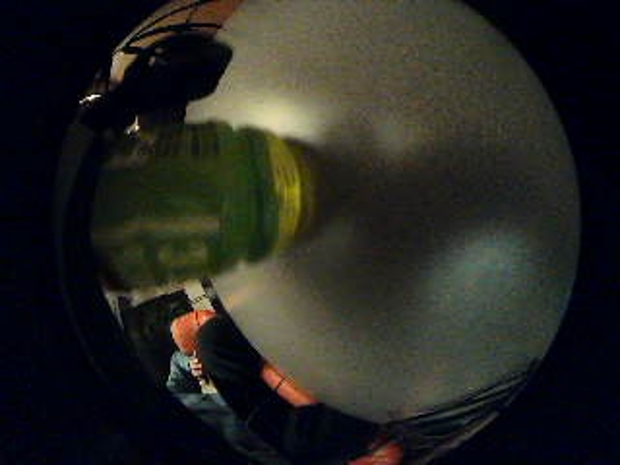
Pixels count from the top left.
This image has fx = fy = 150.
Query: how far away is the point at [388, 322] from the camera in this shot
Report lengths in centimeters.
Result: 5.1 cm
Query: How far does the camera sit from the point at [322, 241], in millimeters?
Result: 61 mm
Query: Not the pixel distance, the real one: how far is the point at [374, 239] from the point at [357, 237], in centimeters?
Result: 0.7 cm
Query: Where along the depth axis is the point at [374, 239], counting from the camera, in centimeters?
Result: 5.0 cm
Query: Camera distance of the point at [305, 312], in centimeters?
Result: 7.4 cm
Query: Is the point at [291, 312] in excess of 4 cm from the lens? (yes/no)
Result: yes
